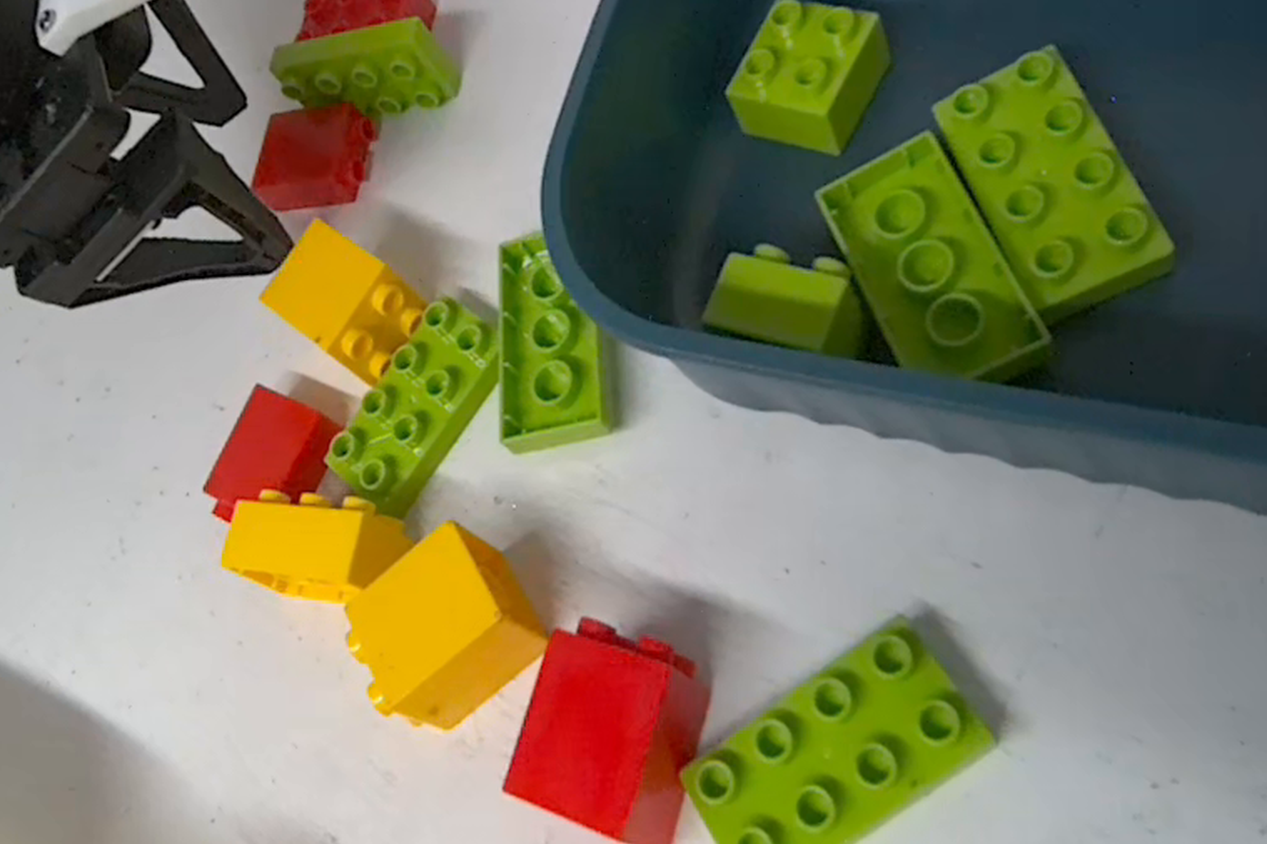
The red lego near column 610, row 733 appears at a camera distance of 256 millimetres.
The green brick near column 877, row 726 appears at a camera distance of 250 millimetres.
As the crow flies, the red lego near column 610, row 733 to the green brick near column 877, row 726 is 59 millimetres.
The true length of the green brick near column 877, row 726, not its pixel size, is 62 millimetres.
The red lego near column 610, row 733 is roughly 39 millimetres across.
